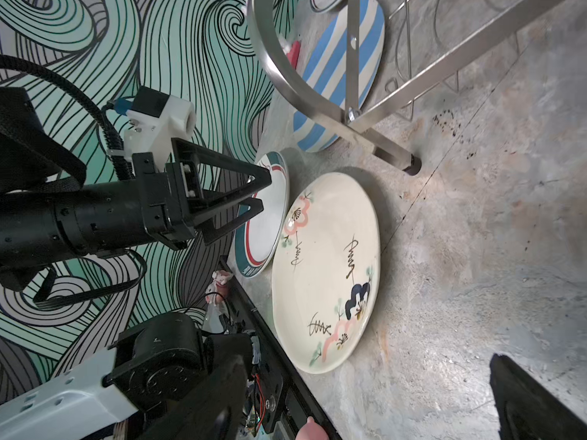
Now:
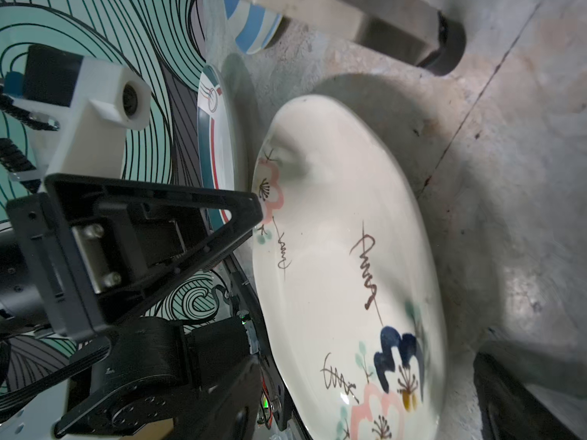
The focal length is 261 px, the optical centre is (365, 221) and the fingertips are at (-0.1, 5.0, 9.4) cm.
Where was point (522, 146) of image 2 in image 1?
[439, 202]
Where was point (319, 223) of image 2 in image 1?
[327, 235]
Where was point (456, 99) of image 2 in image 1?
[417, 184]
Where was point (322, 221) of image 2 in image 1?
[329, 234]
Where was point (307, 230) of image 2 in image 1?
[319, 239]
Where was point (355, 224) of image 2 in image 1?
[349, 234]
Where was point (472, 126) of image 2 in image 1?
[423, 194]
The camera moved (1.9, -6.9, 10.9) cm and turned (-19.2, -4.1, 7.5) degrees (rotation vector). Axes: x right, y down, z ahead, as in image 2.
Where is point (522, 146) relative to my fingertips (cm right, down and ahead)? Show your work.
In image 1: (439, 202)
Lens distortion: small
Without the rotation = (439, 202) rotated by (19.2, 4.1, -7.5) degrees = (458, 94)
Parallax in x = 458 - 522 = -64 px
Pixels from centre = 458 - 365 = 93 px
Depth = (focal length × move right - pixels from centre × move ahead) / parallax = (261 × 1.9 - 93 × 10.9) / (-64) = (495.9 - 1013.7) / (-64) = -517.8 / (-64) = 8.1 cm
Right of the camera = (x - centre x) × depth / focal length = (522 - 365) × 8.1 / 261 = 4.9 cm
Down from the camera = (y - centre y) × depth / focal length = (146 - 221) × 8.1 / 261 = -2.3 cm
From the fingertips = (right, down, depth) - fingertips = (4.9, -2.3, 8.1) - (-0.1, 5.0, 9.4) = (5.0, -7.3, -1.3) cm
Between the fingers? no
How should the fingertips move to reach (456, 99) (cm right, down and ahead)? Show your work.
In image 1: (417, 184)
Lens distortion: small
Without the rotation = (417, 184) rotated by (19.2, 4.1, -7.5) degrees = (432, 76)
Parallax in x = 432 - 456 = -24 px
Pixels from centre = 432 - 365 = 67 px
Depth = (focal length × move right - pixels from centre × move ahead) / parallax = (261 × 1.9 - 67 × 10.9) / (-24) = (495.9 - 730.3) / (-24) = -234.4 / (-24) = 9.8 cm
Right of the camera ≈ 3.4 cm
Down from the camera ≈ -4.3 cm
From the fingertips = (right, down, depth) - fingertips = (3.4, -4.3, 9.8) - (-0.1, 5.0, 9.4) = (3.5, -9.3, 0.4) cm
Between the fingers? no
